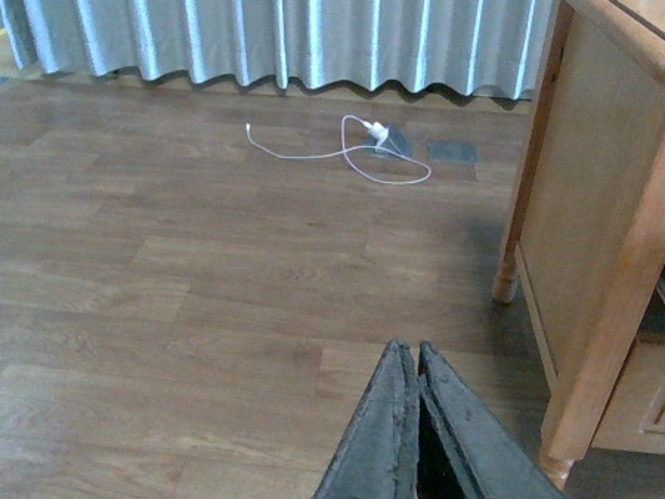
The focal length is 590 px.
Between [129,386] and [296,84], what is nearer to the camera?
[129,386]

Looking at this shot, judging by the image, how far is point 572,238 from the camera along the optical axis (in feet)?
1.988

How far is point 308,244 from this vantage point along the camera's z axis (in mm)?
1119

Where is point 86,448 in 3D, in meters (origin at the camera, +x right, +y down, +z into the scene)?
(-0.303, 0.245, 0.727)

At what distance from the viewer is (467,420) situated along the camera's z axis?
78 mm

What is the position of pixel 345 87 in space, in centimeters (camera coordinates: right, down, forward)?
(4.0, -50.5, 184.3)

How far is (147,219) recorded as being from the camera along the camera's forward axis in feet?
3.847

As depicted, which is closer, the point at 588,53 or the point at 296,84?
the point at 588,53

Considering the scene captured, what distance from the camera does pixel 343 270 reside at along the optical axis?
105.5cm

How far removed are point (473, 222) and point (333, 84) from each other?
0.837m

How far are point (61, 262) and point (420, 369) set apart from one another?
1.076 metres

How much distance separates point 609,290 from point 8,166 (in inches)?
51.67

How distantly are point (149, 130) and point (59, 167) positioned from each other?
0.867 feet

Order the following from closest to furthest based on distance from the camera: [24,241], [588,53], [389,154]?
1. [588,53]
2. [24,241]
3. [389,154]

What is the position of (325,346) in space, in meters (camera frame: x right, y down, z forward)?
(-0.010, 0.147, 0.896)

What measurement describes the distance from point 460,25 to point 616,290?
4.415 feet

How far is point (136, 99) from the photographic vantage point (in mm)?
1710

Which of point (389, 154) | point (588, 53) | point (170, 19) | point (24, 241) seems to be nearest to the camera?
point (588, 53)

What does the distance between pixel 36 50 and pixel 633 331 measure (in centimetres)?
182.4

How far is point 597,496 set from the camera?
673 mm

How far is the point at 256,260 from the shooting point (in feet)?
3.517

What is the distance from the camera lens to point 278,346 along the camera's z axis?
0.893 m

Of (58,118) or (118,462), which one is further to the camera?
(58,118)
